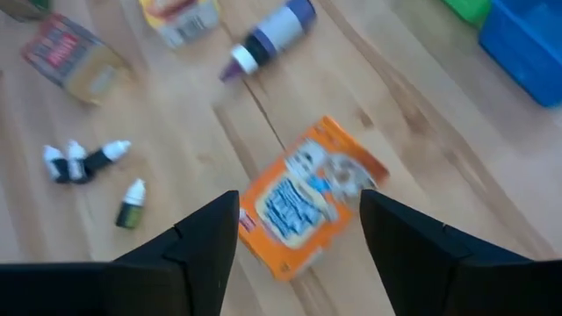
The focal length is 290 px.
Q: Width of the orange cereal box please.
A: 7.5 cm
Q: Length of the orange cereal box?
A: 11.9 cm
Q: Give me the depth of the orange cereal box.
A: 22.7 cm
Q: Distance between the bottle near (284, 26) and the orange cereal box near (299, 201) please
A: 17.5 cm
